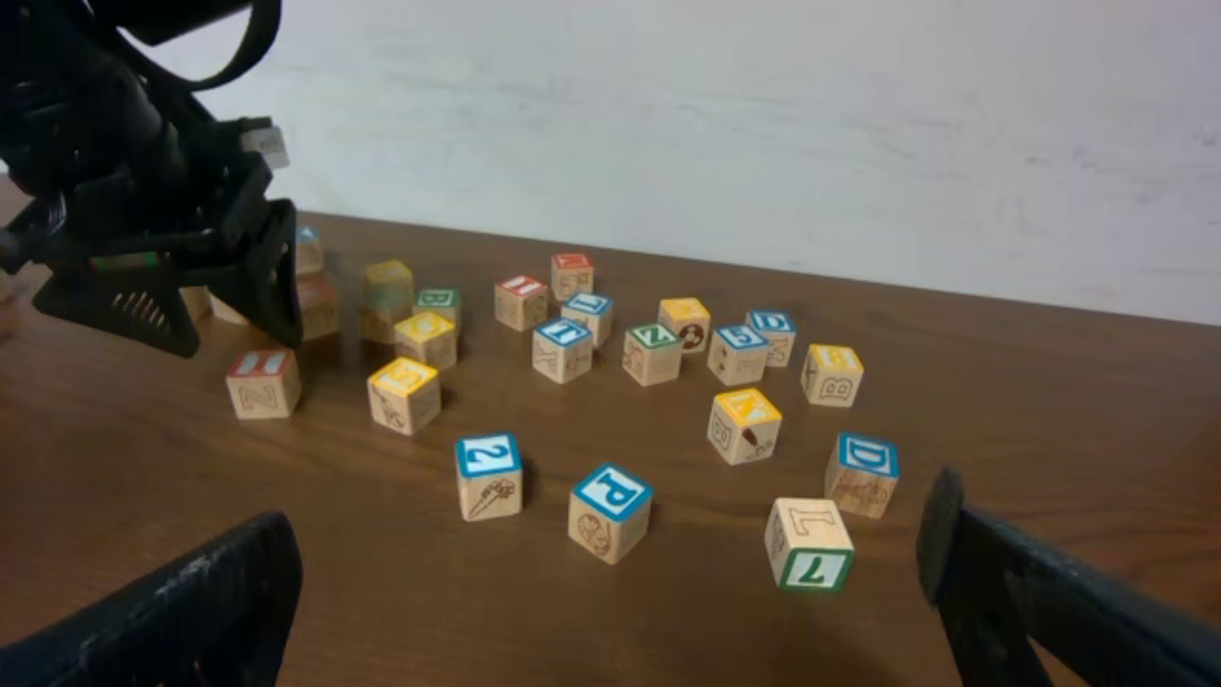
I need the actual distance from the block seen at 613,497 to the blue-faced cube seen at 863,466, not the on-screen one. Report lengths in metres. -> 0.137 m.
Could a parallel gripper set to 0.05 m close around the block seen at 613,497? -> Yes.
How far from the camera would you say the block seen at 613,497 is (metres)? -> 0.293 m.
